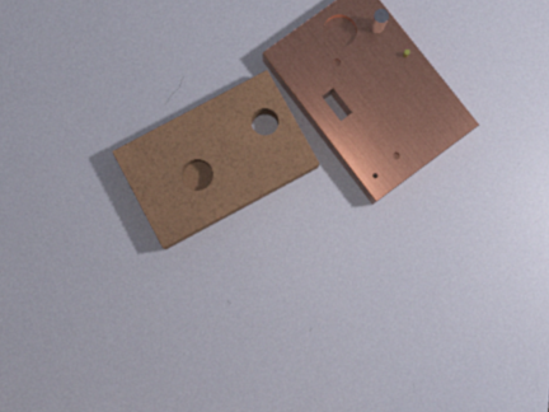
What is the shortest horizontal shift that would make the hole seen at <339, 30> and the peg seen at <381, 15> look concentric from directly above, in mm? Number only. 28
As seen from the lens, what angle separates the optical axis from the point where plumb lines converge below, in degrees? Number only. 7
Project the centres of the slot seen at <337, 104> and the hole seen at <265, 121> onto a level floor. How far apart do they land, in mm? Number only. 54
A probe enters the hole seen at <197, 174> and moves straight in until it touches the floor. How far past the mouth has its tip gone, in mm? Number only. 11
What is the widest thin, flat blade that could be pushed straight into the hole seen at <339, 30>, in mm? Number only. 25
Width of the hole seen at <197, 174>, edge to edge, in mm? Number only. 23
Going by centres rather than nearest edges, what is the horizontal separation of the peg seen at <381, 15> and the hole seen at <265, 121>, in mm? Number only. 111
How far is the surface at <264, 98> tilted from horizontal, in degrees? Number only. 0
